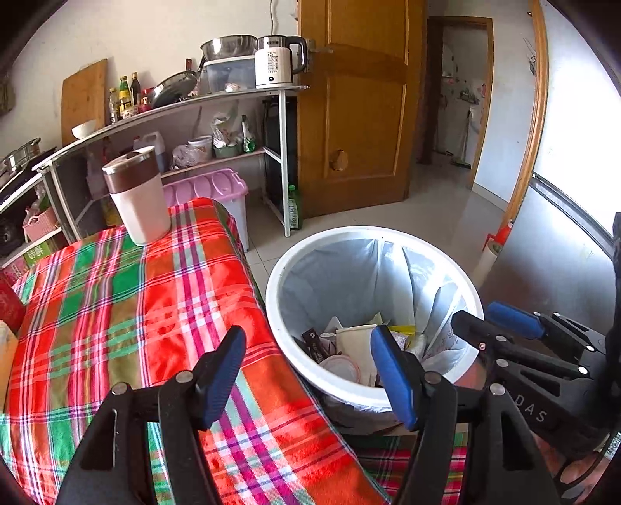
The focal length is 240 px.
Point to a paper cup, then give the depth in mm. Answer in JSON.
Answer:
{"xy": [355, 340], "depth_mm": 255}

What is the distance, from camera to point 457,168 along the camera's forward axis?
2.532 m

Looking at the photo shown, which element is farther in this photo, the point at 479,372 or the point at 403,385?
the point at 479,372

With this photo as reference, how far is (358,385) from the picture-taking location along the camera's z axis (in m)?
0.162

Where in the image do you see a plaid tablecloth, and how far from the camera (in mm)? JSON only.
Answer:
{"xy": [117, 295], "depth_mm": 224}

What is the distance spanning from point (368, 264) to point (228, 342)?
0.904ft

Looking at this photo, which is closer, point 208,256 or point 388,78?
point 208,256

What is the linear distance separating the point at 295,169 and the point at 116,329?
3.723 feet

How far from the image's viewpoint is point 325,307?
0.341m

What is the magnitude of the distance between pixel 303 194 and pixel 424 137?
203.1 centimetres

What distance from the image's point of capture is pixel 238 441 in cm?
13.2

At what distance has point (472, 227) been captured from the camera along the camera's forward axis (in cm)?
136.9

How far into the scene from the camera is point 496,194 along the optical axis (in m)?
1.701

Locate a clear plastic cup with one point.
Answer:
[340, 367]

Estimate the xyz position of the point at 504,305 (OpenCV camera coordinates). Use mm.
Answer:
(160, 31, 143)

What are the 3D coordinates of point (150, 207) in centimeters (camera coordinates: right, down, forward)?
(-22.3, -8.5, 28.0)

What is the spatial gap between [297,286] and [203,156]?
1.016 metres

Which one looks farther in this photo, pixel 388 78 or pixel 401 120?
pixel 401 120

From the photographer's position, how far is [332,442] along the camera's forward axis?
0.446 ft

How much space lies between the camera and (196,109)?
96.4 cm

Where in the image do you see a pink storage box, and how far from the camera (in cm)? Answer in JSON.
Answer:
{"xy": [210, 190], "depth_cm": 89.9}

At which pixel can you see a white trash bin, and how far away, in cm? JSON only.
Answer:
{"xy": [307, 249], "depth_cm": 29.9}
